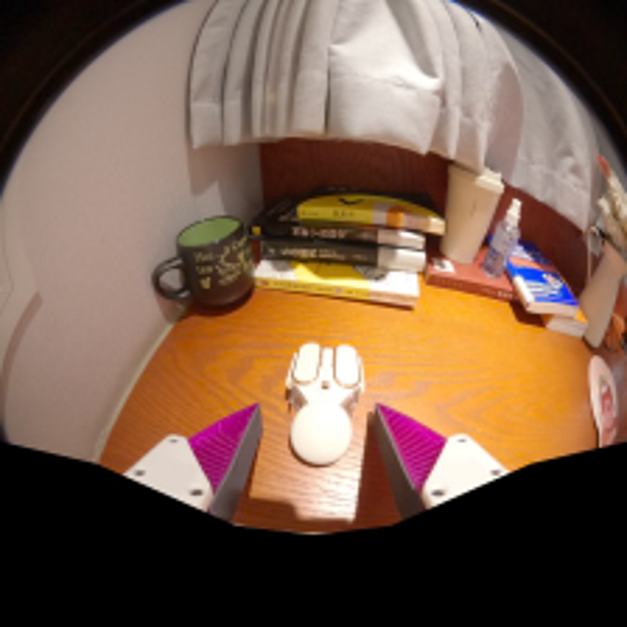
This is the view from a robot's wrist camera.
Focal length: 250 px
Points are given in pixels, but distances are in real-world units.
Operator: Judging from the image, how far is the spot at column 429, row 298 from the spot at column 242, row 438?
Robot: 29.2 cm.
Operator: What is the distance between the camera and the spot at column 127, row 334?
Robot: 20.6 cm.
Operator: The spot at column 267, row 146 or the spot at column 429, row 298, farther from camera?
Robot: The spot at column 267, row 146.
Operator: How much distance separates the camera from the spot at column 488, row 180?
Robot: 22.5 cm.
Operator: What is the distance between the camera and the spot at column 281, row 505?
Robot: 13.9 cm.
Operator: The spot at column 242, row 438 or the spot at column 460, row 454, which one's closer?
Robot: The spot at column 460, row 454.
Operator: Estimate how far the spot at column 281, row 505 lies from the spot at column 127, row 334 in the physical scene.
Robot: 22.5 cm.
